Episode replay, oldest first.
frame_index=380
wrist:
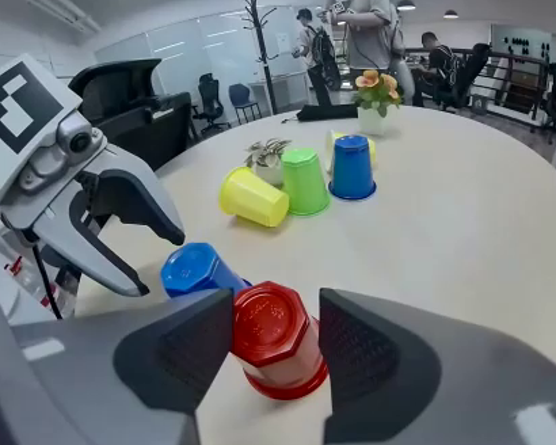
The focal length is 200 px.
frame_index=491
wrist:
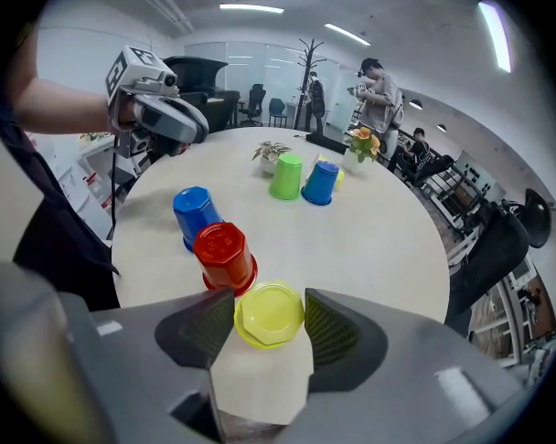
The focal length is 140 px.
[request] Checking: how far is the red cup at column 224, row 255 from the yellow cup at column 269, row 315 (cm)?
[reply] 6.4
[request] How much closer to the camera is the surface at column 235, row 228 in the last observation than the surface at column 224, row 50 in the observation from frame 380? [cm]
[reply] 298.4
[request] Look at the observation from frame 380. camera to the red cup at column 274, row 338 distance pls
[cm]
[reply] 10.1
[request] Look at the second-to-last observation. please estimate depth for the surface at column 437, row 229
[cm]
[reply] 21.1
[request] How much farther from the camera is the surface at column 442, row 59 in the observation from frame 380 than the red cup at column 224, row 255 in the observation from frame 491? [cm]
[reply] 144.7
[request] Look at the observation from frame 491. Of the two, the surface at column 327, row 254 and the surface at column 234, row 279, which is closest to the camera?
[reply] surface at column 234, row 279
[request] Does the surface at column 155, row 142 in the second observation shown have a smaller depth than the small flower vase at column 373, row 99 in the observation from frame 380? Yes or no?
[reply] yes
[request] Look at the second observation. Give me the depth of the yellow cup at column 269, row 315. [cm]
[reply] 10.2
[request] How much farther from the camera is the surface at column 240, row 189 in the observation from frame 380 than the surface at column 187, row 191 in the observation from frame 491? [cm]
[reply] 10.2
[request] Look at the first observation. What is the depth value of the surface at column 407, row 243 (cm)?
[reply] 21.1
